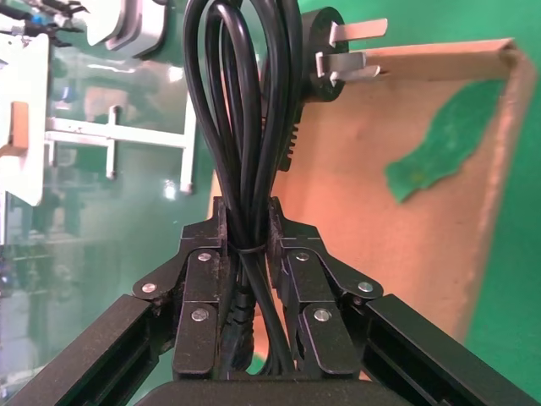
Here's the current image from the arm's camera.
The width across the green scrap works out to 3.4 cm.
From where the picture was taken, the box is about 29.0 cm away.
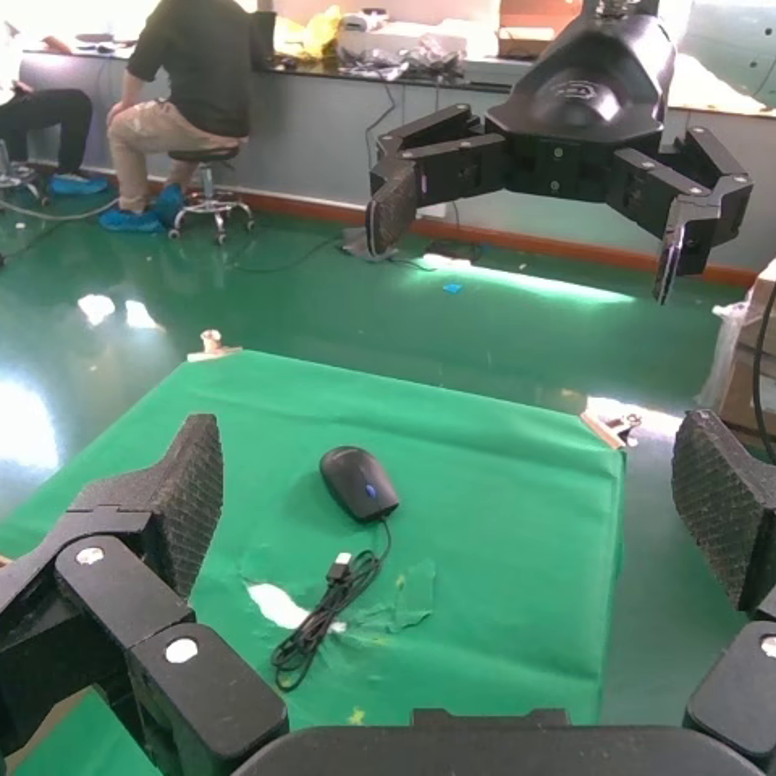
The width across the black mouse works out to 5.9 cm.
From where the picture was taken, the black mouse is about 70.4 cm away.
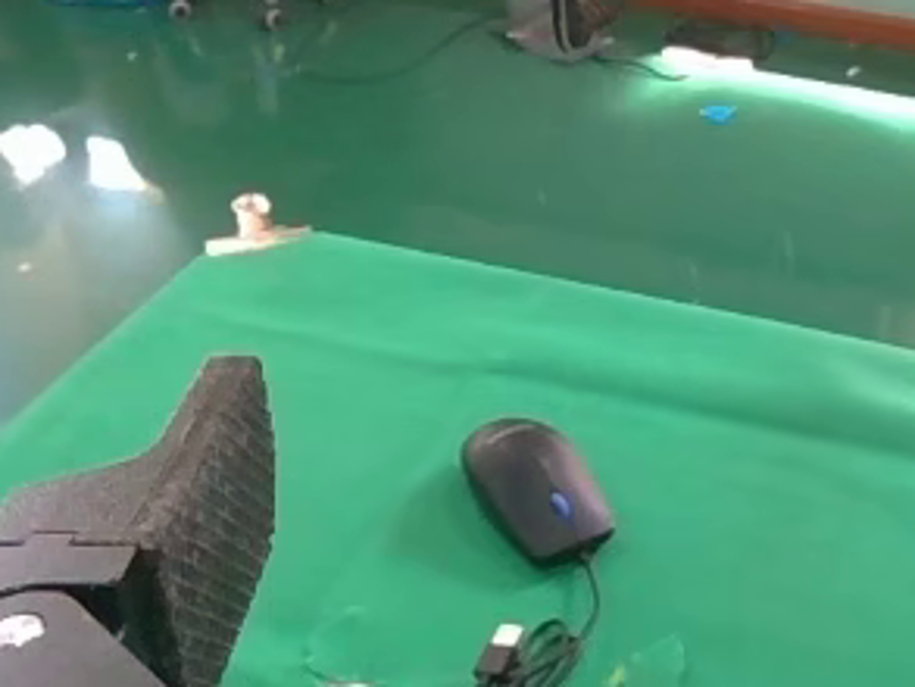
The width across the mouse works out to 5.9 cm.
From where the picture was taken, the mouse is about 70.8 cm away.
